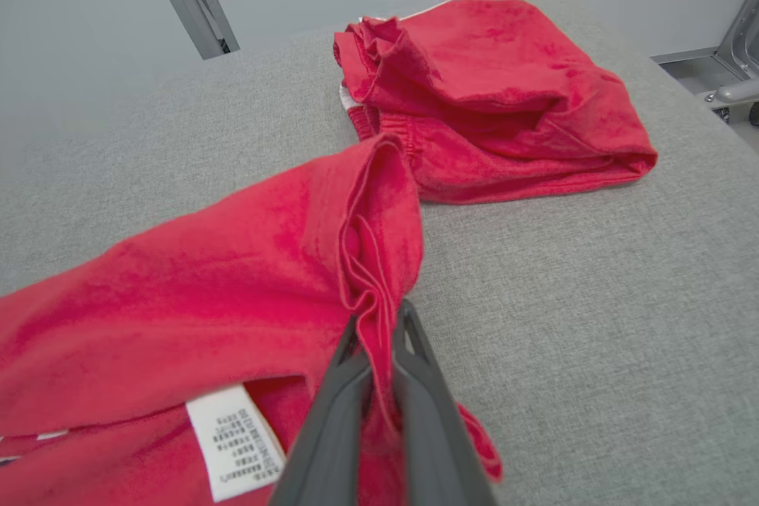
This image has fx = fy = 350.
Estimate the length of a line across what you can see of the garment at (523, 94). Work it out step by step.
Actual span ≈ 14.5 cm
Opposite edges: (354, 123), (618, 78)
Apparent span = √((618 - 354)² + (123 - 78)²) = 268 px
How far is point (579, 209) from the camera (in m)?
0.178
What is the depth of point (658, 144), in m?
0.198
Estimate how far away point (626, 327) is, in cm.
15.0
